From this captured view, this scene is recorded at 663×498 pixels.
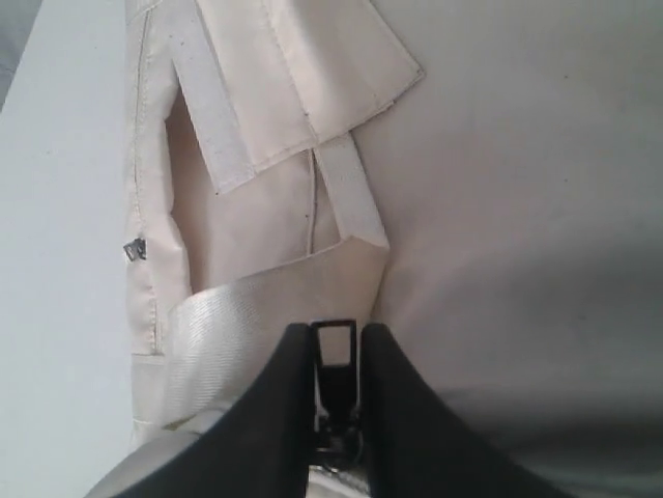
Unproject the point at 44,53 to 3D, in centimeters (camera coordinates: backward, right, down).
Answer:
(-47.6, -26.4, -15.9)

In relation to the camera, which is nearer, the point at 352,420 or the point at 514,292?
the point at 352,420

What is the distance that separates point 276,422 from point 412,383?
2.6 cm

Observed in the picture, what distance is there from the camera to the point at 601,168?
0.186 meters

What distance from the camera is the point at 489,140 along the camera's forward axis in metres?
0.209

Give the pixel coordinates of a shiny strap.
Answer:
[259,301]

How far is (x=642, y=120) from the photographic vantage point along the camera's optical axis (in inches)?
7.17

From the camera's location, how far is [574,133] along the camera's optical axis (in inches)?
7.59

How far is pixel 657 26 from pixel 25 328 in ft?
1.577

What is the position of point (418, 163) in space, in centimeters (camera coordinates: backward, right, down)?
(-22.2, 3.8, -2.7)

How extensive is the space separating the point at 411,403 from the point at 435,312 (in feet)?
0.418

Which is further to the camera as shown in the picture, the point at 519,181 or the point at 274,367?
the point at 519,181

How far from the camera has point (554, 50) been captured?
202mm

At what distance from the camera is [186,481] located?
0.061 metres

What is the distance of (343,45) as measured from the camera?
0.770 feet

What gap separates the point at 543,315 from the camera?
0.187 m

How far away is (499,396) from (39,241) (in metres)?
0.404
